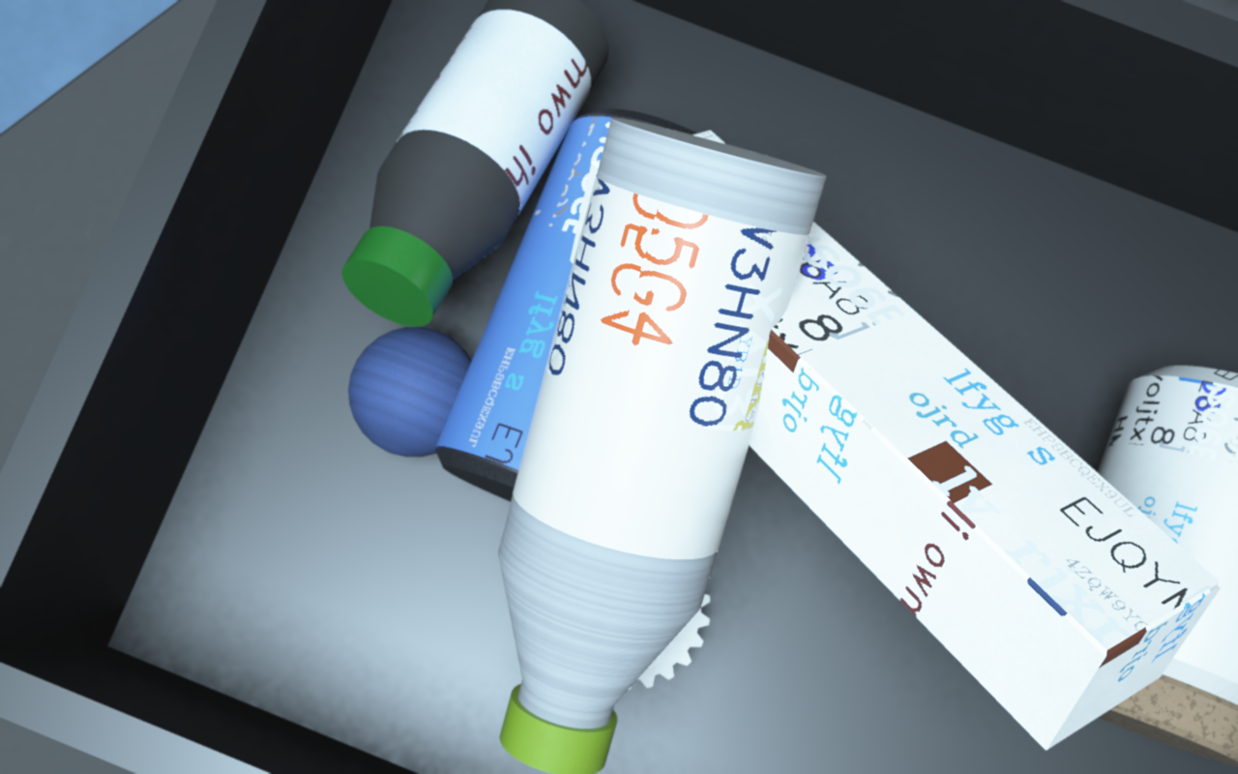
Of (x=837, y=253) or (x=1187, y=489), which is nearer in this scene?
(x=837, y=253)

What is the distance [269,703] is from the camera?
0.533 m

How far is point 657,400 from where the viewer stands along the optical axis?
1.285ft

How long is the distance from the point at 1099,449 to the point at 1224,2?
17.0cm

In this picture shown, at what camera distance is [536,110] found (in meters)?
0.492

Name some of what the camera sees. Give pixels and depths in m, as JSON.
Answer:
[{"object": "box", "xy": [966, 502], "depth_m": 0.368}, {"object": "ball", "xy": [407, 389], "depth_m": 0.506}]

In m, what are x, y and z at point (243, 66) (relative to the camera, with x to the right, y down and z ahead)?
(-0.105, -0.090, 0.449)

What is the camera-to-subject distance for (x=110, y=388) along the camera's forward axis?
1.461 feet

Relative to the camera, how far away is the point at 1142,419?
49.8 centimetres

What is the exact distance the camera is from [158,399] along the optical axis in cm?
48.8

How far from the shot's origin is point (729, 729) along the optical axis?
53.4cm

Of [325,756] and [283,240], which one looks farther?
[283,240]

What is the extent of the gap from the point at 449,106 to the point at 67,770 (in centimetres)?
25.4

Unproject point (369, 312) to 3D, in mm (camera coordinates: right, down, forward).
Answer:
(-86, -26, 553)

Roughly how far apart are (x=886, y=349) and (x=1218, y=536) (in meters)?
0.138

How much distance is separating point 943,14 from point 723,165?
0.466ft

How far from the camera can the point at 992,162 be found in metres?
0.563
